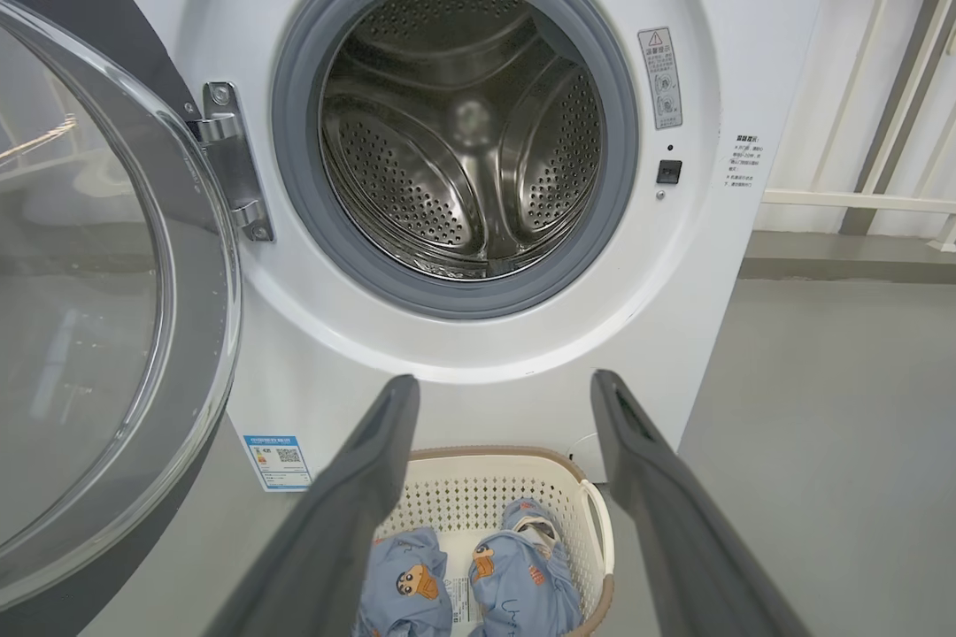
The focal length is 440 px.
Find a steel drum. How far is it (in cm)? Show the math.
Pixel: (455, 151)
Opposite edges: (321, 139), (600, 139)
Apparent size = 600 - 321 = 279 px
Physical size ~ 25.2 cm
Depth = focal length * physical size / apparent size = 440 * 25.2 / 279 = 39.7 cm
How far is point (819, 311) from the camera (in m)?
1.108
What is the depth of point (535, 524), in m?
0.512
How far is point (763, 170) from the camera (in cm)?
39.4
